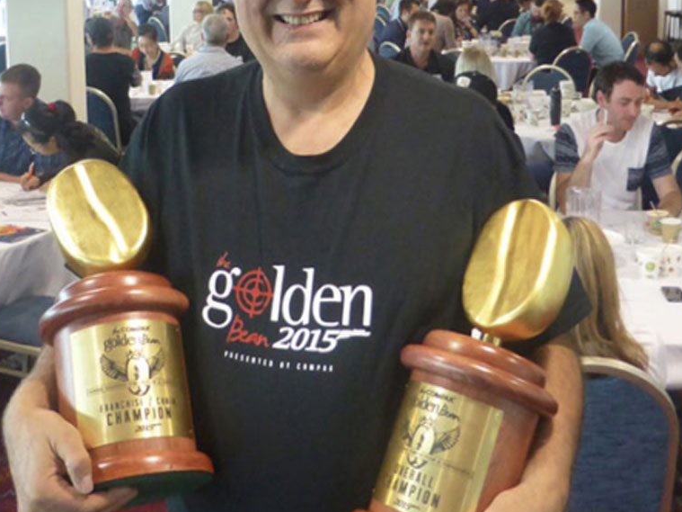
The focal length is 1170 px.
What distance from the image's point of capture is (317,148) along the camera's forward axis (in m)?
1.25

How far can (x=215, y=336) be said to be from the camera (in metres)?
1.22

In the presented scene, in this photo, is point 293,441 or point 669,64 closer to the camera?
point 293,441

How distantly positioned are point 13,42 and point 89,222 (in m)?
7.06

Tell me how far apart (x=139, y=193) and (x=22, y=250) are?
3089 millimetres

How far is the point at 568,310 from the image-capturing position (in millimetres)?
1194

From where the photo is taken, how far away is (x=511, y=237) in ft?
3.70

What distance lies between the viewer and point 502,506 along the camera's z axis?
3.32ft

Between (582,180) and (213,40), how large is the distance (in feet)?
13.2

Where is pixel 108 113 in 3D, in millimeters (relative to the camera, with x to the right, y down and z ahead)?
(-1550, -946, 7774)

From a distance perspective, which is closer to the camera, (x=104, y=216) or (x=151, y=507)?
(x=104, y=216)

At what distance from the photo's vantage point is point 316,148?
125 centimetres

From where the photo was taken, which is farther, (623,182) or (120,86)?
(120,86)

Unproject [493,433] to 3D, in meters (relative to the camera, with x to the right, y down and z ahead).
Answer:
(0.13, 0.15, 1.02)

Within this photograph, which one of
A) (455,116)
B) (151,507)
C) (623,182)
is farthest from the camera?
(623,182)

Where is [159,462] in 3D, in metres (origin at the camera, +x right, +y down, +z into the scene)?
(-0.16, 0.18, 1.05)

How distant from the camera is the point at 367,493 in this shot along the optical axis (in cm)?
123

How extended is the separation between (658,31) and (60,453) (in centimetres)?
2531

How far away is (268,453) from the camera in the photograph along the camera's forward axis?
1.23 m

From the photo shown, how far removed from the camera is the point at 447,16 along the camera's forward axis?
12.1 m

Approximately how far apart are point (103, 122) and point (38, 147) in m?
2.91

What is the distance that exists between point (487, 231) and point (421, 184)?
10 centimetres

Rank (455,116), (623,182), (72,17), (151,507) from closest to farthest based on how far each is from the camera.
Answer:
(455,116), (151,507), (623,182), (72,17)
